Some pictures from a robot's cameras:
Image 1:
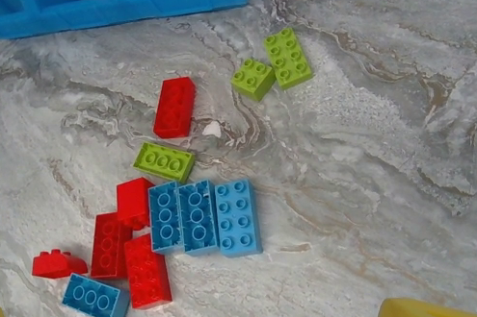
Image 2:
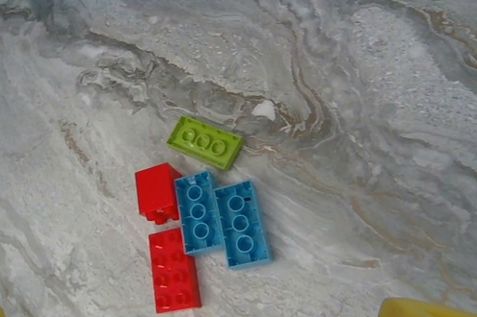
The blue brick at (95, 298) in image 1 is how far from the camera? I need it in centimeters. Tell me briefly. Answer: It's about 35 centimetres away.
